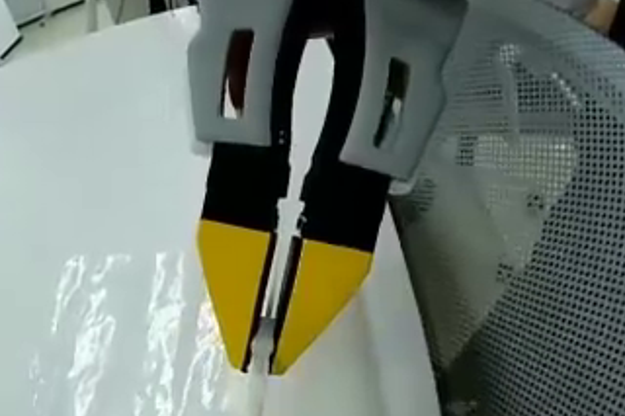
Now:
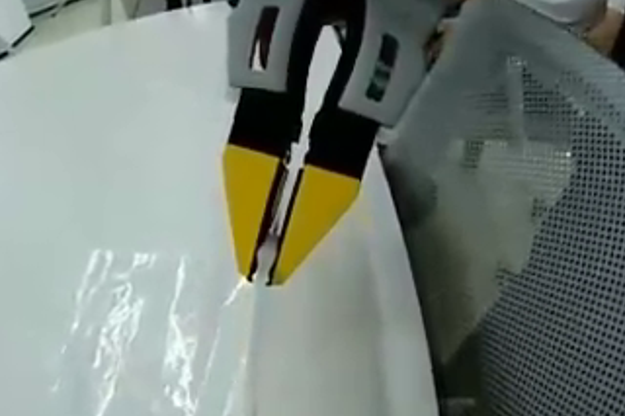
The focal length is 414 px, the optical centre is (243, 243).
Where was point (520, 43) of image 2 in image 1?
[517, 32]
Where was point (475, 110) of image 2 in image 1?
[467, 102]
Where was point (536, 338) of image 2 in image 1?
[540, 339]
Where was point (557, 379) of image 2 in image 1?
[564, 381]
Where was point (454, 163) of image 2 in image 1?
[447, 160]
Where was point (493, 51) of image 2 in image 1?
[483, 40]
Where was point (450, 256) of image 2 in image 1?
[446, 256]
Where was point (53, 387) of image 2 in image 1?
[38, 405]
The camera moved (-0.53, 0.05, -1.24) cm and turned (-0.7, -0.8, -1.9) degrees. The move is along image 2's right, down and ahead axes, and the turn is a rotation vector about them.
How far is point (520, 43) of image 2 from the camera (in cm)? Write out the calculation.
Match in image 1: (517, 32)
Lens distortion: too large to triangulate
Depth by eye ≈ 19.3 cm
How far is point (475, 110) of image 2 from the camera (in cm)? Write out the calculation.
Match in image 1: (467, 102)
Lens distortion: too large to triangulate
Depth by eye ≈ 24.0 cm
